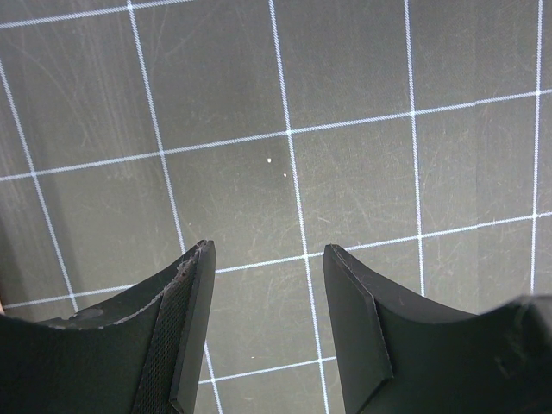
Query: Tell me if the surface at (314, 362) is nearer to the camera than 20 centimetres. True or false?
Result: false
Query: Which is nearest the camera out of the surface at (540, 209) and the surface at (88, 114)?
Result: the surface at (88, 114)
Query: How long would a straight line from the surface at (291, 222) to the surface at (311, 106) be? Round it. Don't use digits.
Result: ten centimetres
